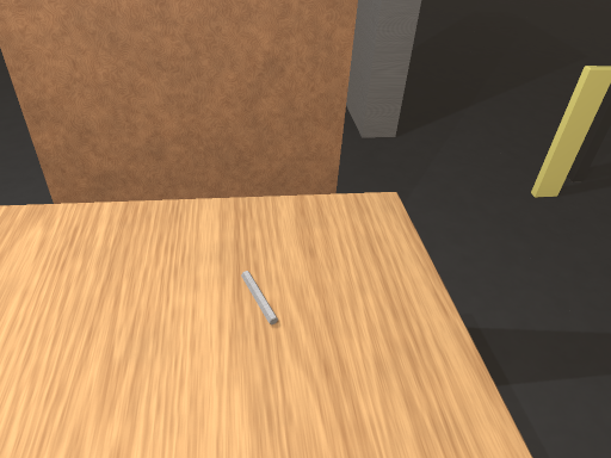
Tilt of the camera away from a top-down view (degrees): 51 degrees
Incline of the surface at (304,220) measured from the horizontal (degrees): 0 degrees
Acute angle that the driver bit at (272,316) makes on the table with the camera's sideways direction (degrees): 62 degrees
